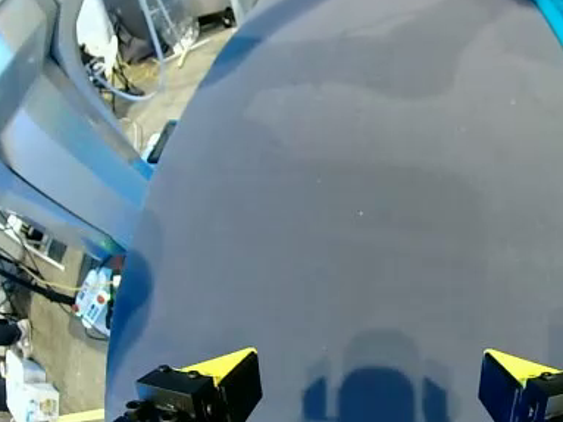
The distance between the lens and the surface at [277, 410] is twenty-five centimetres.
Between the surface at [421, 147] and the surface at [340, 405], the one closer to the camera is the surface at [340, 405].
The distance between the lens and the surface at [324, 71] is forty-two centimetres.
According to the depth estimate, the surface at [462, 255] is twenty-five centimetres from the camera.
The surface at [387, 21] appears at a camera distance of forty-five centimetres.
